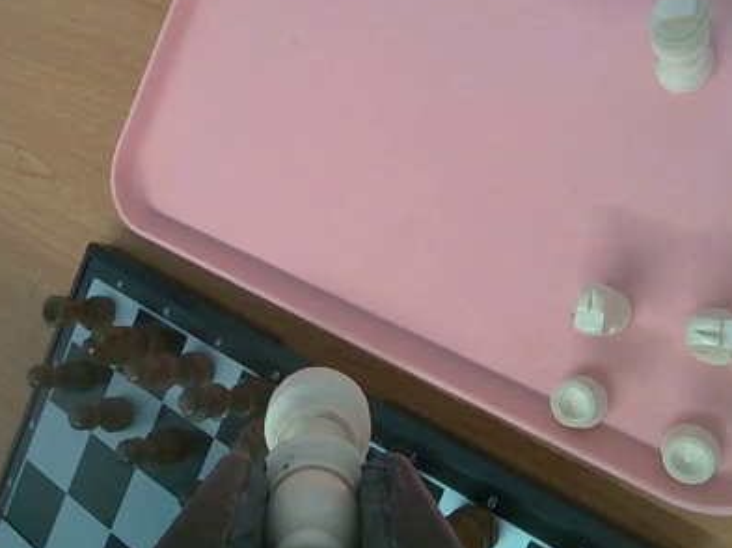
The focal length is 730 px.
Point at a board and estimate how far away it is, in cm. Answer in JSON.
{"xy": [75, 517], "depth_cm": 33.4}
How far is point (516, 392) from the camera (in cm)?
25.7
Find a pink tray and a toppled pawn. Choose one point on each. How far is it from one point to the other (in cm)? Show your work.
Pink tray: at (403, 125), depth ≈ 29.6 cm
Toppled pawn: at (112, 414), depth ≈ 32.3 cm
Gap in the image plane ≈ 17.6 cm
Depth gap = 32.3 − 29.6 = 2.7 cm
Total distance = √(gap in the image plane² + depth gap²) = √(17.6² + 2.7²) = 17.8 cm
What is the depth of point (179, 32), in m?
0.36
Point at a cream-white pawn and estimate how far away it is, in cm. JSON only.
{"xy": [319, 416], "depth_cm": 10.7}
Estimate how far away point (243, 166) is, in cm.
33.3
